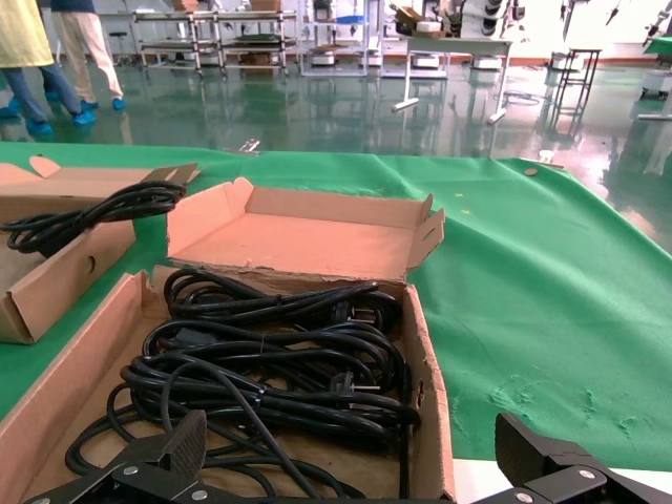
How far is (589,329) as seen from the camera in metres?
0.347

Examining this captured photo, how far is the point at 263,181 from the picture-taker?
0.624 meters

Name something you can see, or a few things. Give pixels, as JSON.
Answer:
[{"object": "cords", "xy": [273, 369]}]

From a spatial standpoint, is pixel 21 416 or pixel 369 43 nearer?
pixel 21 416

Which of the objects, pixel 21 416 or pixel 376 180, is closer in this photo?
pixel 21 416

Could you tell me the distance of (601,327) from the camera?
0.350 metres

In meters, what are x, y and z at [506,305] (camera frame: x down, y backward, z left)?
(0.047, -0.377, -0.155)

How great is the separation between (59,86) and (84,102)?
491 millimetres

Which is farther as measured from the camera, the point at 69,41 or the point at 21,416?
the point at 69,41

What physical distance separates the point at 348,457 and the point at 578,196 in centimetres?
49.2

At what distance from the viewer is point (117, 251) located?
0.443m

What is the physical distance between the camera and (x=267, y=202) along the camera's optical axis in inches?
21.42

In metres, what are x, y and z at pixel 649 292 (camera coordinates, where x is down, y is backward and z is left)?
(0.037, -0.388, -0.297)

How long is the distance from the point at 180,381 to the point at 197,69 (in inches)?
193.38

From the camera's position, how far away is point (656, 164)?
2.404 m

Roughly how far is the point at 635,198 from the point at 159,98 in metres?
3.819

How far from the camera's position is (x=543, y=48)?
3871 millimetres

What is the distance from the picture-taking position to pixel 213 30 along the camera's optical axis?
445.3 centimetres
